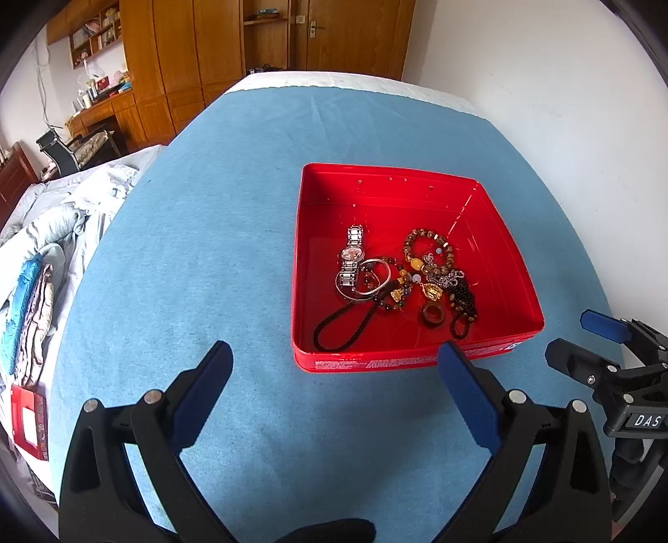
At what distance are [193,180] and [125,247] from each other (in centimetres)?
15.4

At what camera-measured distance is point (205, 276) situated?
0.841 ft

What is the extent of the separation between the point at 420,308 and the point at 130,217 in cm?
43.4

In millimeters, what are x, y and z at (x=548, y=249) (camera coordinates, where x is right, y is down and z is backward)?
(372, -45, -333)

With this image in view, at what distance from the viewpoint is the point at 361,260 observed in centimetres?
28.0

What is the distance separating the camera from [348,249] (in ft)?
0.950

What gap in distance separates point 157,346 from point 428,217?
1.197 ft

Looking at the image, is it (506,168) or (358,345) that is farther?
(506,168)

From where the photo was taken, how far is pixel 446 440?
17.9cm

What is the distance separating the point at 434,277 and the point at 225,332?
9.05 inches

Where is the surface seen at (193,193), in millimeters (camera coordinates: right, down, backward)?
(-214, -123, -334)

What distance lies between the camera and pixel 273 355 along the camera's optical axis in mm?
216

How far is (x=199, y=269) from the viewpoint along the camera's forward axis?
0.261 m

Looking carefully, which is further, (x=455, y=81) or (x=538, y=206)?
(x=455, y=81)

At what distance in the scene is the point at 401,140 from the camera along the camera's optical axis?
47.4cm

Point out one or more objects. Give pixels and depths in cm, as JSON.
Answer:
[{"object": "blue tabletop", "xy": [209, 259], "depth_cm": 26.9}, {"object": "red tray", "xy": [501, 251], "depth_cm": 27.1}]

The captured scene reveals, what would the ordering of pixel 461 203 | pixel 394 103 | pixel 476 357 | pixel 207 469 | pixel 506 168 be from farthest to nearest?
pixel 394 103 > pixel 506 168 > pixel 461 203 > pixel 476 357 > pixel 207 469

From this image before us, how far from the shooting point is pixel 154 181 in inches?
13.85
